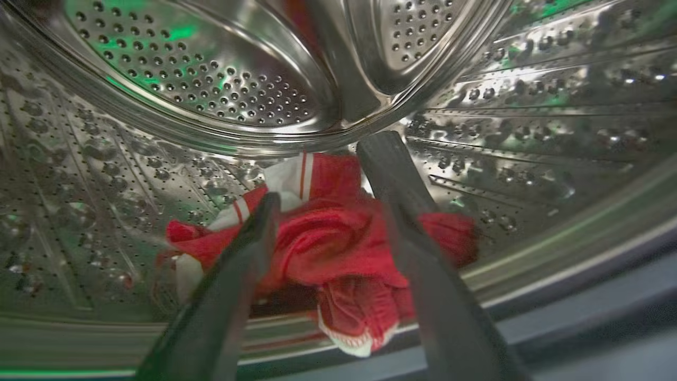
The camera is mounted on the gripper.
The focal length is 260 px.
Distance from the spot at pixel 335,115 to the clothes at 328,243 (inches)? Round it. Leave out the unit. 10
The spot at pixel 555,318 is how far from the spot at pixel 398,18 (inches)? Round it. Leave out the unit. 13
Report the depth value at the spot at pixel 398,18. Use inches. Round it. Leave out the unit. 12
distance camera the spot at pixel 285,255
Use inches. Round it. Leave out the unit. 7
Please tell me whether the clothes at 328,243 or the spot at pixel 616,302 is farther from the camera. clothes at 328,243
